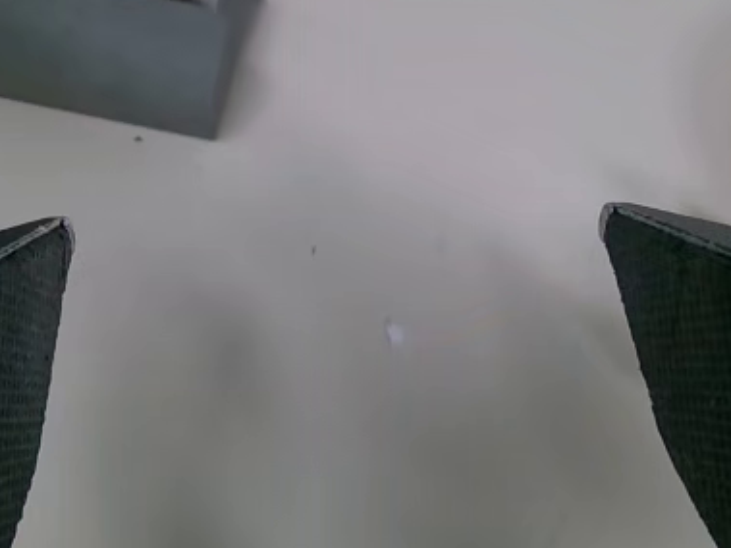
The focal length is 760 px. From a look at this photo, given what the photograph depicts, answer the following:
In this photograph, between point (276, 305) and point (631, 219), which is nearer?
point (631, 219)

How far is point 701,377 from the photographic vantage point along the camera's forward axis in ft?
0.279

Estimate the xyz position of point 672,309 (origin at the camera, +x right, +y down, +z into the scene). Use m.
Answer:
(0.033, 0.004, 0.090)

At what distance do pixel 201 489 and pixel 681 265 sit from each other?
9.5cm

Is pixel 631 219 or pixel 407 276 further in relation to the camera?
pixel 407 276

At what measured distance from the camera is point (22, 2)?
0.174 m

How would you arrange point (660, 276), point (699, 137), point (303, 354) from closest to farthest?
point (660, 276)
point (303, 354)
point (699, 137)

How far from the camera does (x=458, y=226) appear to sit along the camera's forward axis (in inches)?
7.64

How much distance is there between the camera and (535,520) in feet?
0.456

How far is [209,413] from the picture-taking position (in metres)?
0.152

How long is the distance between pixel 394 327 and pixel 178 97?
0.080 m

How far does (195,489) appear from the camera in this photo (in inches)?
5.64

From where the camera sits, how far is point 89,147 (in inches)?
7.49

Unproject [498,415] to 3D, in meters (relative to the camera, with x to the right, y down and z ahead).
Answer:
(0.025, 0.027, 0.157)

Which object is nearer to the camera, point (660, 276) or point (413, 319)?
point (660, 276)

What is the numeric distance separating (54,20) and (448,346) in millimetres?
122

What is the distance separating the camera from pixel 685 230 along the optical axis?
89 millimetres

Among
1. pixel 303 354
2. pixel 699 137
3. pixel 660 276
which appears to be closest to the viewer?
pixel 660 276

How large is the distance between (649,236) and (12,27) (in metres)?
0.157

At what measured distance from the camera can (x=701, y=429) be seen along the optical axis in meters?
0.085

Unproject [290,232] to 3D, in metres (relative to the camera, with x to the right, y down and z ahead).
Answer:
(-0.018, -0.010, 0.186)

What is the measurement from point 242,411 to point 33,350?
0.246 ft

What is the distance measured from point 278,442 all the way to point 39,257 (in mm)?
80
